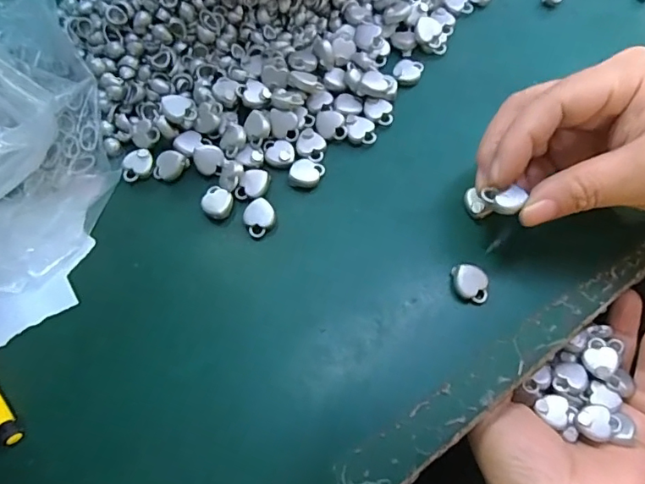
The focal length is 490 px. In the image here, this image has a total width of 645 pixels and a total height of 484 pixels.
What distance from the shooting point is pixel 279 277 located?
0.837 ft

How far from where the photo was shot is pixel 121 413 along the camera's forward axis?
0.227 metres

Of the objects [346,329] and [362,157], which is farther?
[362,157]

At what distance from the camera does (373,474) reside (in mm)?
219

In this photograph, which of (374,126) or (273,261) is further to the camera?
(374,126)

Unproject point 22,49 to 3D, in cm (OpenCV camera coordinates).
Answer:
(-18.9, -12.1, 31.0)

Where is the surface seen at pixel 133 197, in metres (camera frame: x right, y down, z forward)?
(-0.104, -0.024, 0.272)

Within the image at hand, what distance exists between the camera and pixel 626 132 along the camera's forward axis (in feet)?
0.688

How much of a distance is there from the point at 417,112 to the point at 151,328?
0.192m

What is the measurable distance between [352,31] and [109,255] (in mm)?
196

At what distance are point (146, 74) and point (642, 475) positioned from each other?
1.085 ft

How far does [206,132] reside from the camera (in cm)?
28.1

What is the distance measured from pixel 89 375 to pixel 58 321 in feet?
0.105

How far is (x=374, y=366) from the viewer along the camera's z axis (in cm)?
23.7

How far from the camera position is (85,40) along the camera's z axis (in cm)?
30.0

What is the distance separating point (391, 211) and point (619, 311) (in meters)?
0.133

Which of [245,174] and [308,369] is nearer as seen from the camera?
[308,369]

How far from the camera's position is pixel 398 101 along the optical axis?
11.60 inches

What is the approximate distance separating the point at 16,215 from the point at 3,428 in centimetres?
10.9

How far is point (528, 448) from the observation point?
229 mm

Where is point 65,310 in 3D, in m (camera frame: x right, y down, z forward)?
(-0.127, 0.034, 0.245)
